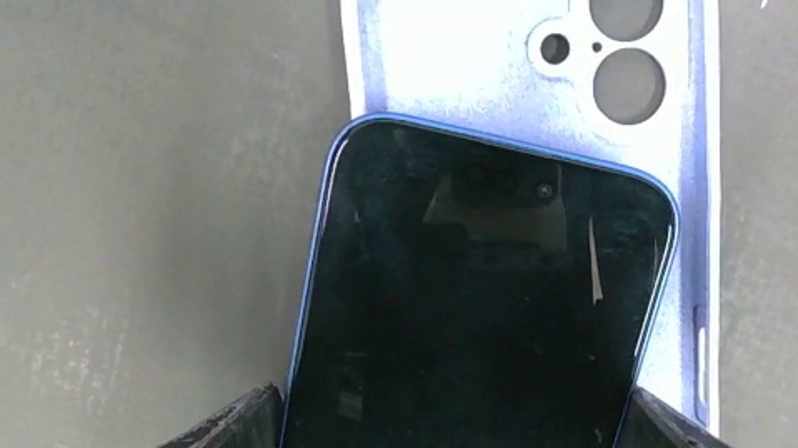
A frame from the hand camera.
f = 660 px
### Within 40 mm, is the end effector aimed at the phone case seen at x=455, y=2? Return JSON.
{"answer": false}

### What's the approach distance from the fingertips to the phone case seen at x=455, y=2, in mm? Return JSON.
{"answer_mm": 60}

